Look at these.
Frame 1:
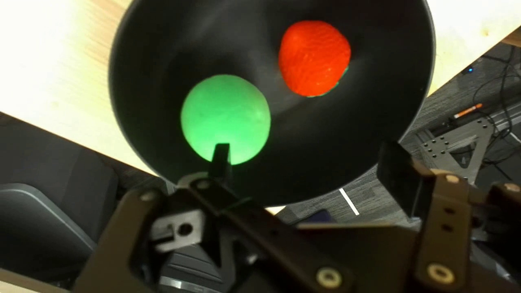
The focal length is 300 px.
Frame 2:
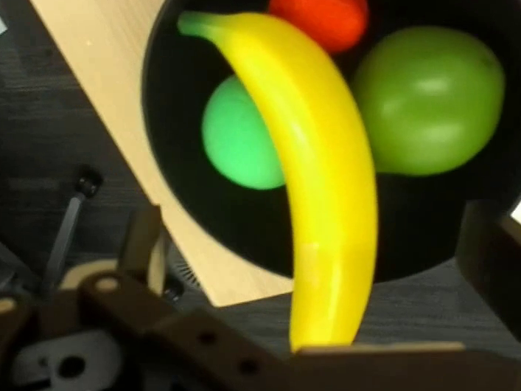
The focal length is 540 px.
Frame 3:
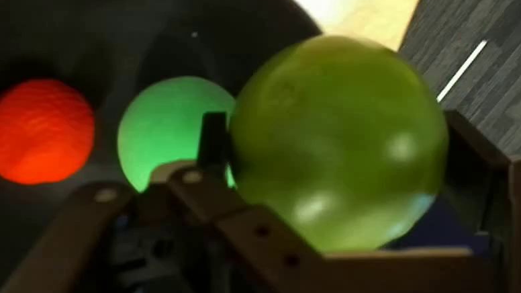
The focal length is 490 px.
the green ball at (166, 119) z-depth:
20 cm
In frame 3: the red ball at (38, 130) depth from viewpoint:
19 cm
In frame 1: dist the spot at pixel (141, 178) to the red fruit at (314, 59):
123 cm
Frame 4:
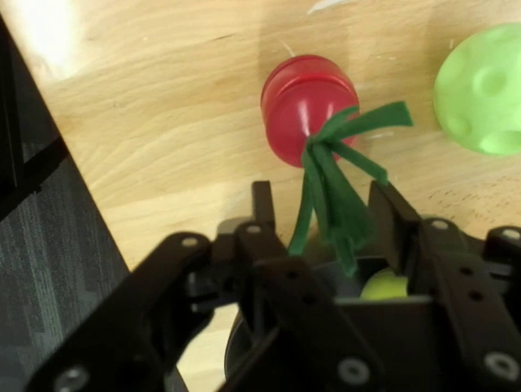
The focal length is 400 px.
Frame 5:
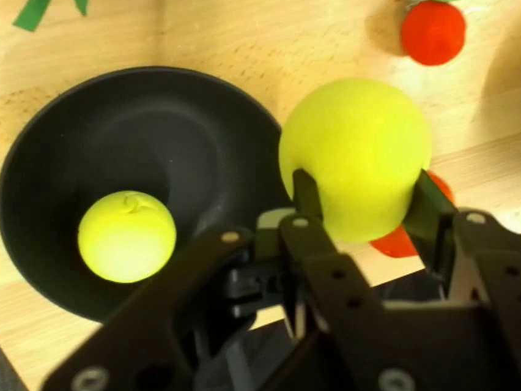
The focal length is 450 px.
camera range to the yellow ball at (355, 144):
15 cm
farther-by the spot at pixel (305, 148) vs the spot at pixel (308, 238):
4 cm
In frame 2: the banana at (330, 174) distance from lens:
22 cm
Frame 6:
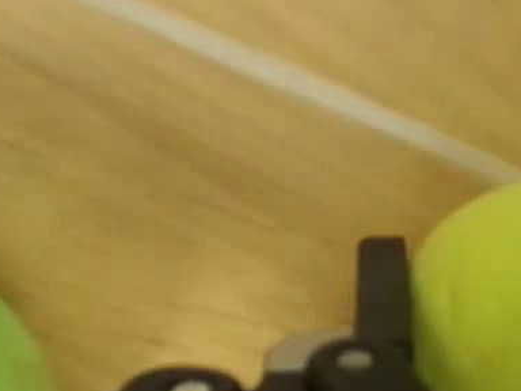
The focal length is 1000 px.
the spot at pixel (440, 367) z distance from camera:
13 cm
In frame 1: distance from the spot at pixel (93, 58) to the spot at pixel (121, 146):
9 cm
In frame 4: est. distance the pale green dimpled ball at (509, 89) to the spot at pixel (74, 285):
129 cm
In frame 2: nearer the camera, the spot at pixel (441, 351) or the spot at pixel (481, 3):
The spot at pixel (441, 351)
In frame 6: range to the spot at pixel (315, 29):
15 cm
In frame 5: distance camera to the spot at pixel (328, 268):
9 cm
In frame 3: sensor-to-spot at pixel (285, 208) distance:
13 cm
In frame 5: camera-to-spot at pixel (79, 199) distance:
30 cm
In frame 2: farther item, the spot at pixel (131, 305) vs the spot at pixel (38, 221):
The spot at pixel (38, 221)
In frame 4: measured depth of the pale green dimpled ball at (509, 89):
18 cm
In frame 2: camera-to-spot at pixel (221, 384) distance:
8 cm
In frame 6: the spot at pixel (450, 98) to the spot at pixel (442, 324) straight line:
4 cm
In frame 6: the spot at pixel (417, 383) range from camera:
11 cm
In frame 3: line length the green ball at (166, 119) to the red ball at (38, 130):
5 cm
